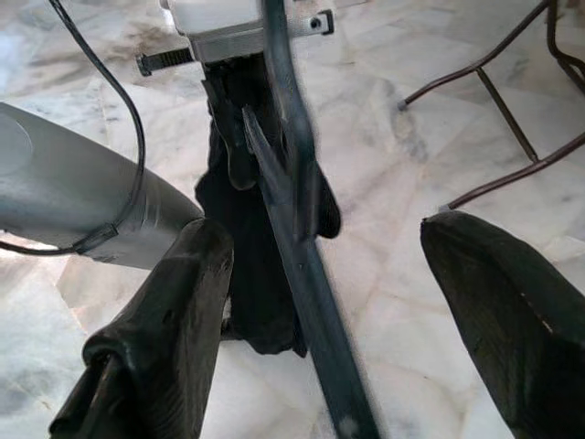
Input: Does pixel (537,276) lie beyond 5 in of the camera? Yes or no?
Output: No
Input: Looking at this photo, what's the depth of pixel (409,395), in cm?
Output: 70.8 cm
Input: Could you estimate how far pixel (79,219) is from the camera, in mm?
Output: 265 mm
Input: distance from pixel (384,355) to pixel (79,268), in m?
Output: 0.746 m
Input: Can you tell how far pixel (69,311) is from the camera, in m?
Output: 0.837 m
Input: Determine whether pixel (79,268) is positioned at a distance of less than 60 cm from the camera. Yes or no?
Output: No
